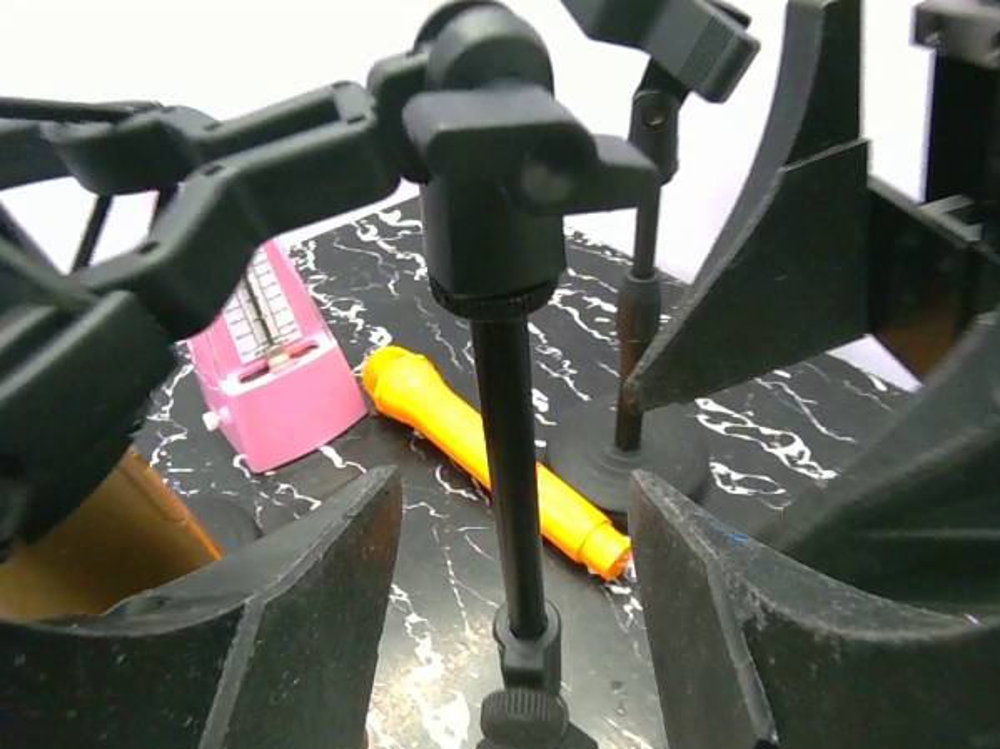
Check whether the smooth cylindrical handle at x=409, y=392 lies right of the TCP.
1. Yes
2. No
2
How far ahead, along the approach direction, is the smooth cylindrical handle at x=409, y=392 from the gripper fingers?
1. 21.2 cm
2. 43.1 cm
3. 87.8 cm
1
